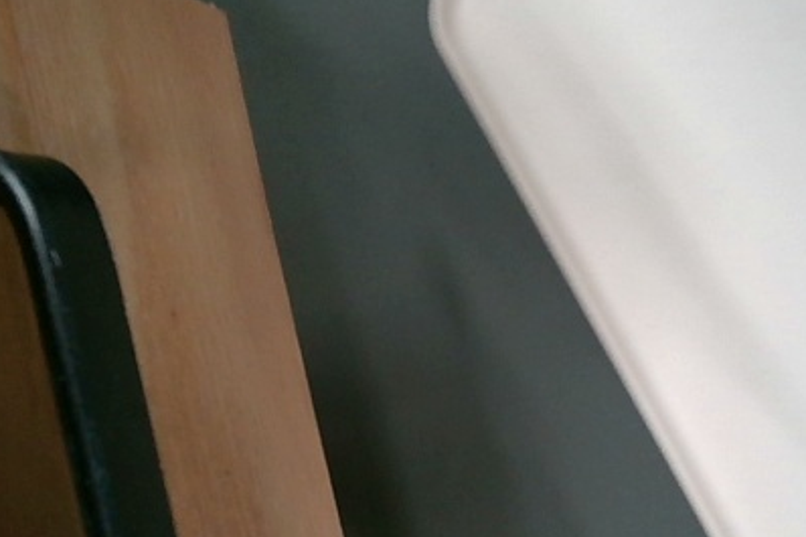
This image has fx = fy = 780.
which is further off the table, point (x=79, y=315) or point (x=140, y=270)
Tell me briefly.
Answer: Point (x=79, y=315) is higher.
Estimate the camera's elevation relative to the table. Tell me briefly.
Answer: The camera is at 13.4 in.
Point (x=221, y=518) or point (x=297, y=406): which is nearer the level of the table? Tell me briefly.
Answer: It's point (x=297, y=406).
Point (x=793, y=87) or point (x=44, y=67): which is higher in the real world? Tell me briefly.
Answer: Point (x=44, y=67) is higher.
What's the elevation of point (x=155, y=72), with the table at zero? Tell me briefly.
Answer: It's 7.3 in up.
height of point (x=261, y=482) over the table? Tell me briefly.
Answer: Its height is 7.2 in.
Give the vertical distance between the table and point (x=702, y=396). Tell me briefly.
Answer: It's 0.0 in up.
